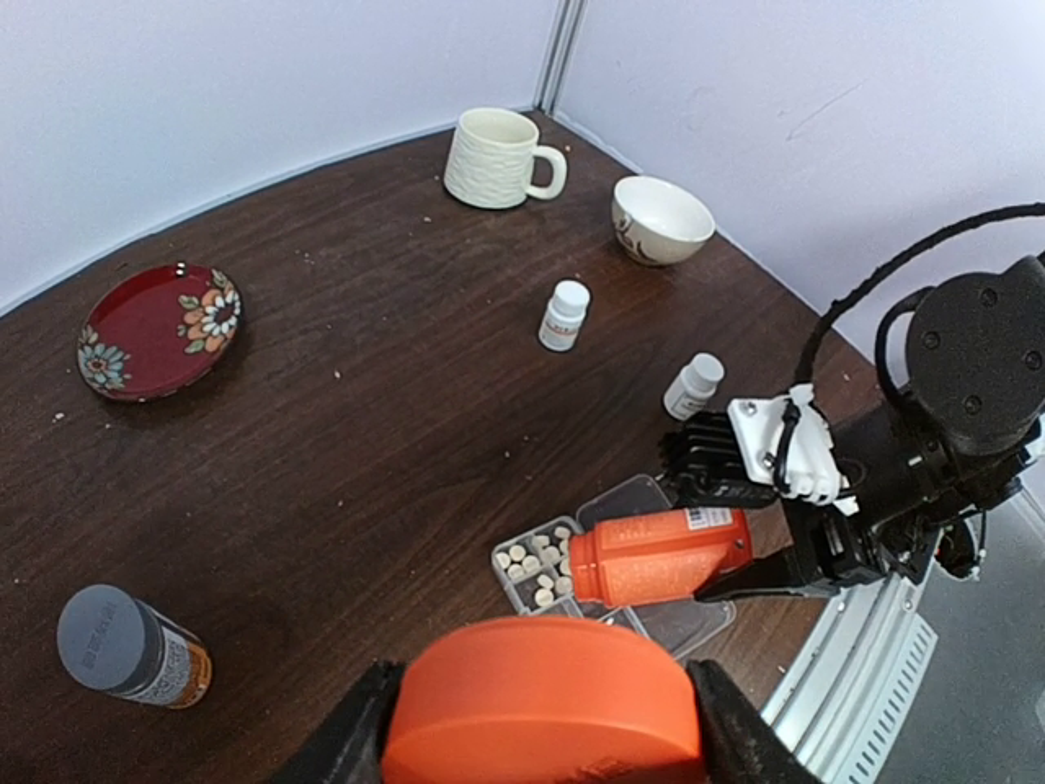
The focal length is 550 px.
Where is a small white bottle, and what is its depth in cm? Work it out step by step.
Pixel: (698, 379)
Endpoints: (677, 374), (709, 399)
Span in the image = √((709 - 677)² + (399 - 374)²) = 41 px
True span ≈ 3.5 cm
Depth = focal length × true span / span in the image = 550 × 3.5 / 41 = 47.0 cm
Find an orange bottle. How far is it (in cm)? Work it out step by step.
Pixel: (647, 559)
Endpoints: (572, 571), (750, 543)
Span in the image = √((750 - 572)² + (571 - 543)²) = 180 px
True span ≈ 9.9 cm
Depth = focal length × true span / span in the image = 550 × 9.9 / 180 = 30.2 cm
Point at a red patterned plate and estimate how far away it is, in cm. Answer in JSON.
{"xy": [154, 335], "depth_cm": 39.4}
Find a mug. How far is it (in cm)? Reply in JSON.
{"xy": [495, 147], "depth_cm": 52.8}
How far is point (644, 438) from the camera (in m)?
0.46
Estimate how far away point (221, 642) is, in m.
0.29
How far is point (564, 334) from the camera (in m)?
0.47
